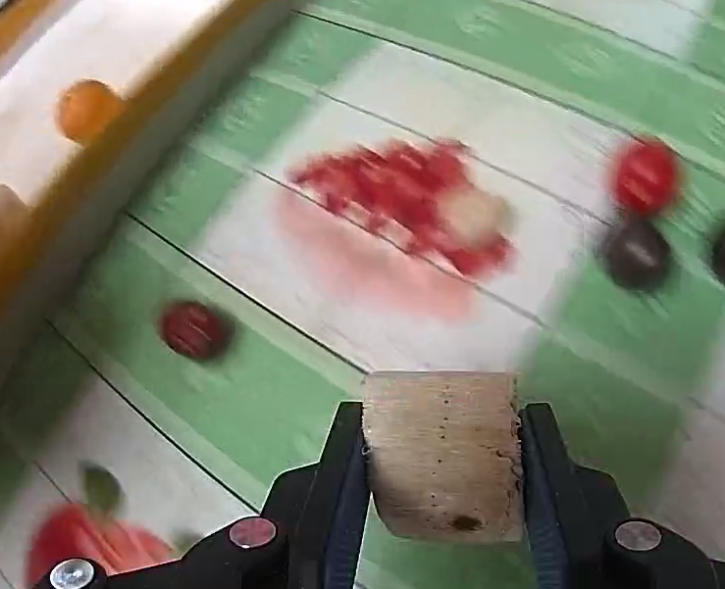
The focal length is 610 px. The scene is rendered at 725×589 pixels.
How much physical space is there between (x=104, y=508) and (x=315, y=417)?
8.7 cm

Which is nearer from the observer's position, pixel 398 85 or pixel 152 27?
pixel 398 85

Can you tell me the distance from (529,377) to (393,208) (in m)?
0.084

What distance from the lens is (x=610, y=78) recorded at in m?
0.243

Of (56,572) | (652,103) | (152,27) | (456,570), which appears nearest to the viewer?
(56,572)

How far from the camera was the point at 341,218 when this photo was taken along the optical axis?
23.3cm

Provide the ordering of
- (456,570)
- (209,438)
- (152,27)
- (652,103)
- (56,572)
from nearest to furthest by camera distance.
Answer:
(56,572), (456,570), (209,438), (652,103), (152,27)

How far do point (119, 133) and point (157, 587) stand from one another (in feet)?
0.642

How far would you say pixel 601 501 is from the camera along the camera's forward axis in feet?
0.282

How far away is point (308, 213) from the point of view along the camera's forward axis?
9.34 inches

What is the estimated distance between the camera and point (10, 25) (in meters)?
0.318

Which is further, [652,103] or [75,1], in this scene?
[75,1]

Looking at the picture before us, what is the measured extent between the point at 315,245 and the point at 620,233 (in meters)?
0.112

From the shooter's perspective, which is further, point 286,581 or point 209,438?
point 209,438

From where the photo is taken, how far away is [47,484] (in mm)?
204

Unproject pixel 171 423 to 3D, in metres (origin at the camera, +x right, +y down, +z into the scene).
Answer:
(-0.070, 0.047, 0.208)

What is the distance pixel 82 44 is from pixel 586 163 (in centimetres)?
30.3

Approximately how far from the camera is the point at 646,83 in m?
0.239

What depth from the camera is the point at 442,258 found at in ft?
0.715

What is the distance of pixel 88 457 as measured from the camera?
207mm

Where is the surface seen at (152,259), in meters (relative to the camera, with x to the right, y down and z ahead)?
(-0.088, -0.014, 0.242)

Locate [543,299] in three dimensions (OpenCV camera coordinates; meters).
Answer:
(0.063, 0.002, 0.204)
